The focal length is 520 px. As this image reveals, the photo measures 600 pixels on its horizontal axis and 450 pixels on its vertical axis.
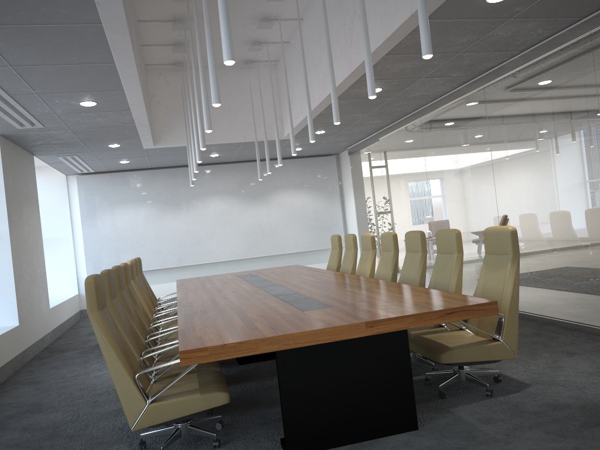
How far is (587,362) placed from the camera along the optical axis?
4982mm

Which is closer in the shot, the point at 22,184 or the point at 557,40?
the point at 557,40

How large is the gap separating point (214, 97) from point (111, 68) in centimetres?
206

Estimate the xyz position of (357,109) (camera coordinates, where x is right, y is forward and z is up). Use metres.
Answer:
(0.97, 8.86, 1.97)

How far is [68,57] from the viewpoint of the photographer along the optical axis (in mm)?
5093

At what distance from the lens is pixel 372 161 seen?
1188 cm

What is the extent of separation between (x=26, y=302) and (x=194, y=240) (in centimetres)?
520

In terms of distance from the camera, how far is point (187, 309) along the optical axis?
5234 mm

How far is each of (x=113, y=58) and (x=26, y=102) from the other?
1.87 meters

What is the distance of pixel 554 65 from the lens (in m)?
6.16

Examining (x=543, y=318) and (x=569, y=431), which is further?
(x=543, y=318)

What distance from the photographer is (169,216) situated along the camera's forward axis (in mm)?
13047

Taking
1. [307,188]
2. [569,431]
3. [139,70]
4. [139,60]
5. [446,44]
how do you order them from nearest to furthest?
[569,431] → [446,44] → [139,70] → [139,60] → [307,188]

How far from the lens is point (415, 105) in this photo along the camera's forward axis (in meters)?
9.05

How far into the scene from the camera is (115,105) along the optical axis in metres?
7.00

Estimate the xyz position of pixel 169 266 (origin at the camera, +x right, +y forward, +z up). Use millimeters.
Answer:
(-3278, 13005, -1049)

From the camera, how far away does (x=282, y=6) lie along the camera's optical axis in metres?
7.94

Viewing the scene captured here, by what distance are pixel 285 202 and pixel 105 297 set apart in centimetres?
981

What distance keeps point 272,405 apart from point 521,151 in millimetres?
4657

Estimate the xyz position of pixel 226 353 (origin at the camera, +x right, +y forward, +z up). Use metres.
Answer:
(-0.47, 3.35, -0.83)

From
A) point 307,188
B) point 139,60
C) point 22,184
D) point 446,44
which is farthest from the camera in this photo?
point 307,188

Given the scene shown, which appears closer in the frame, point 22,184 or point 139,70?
point 139,70

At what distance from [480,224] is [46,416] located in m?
6.30
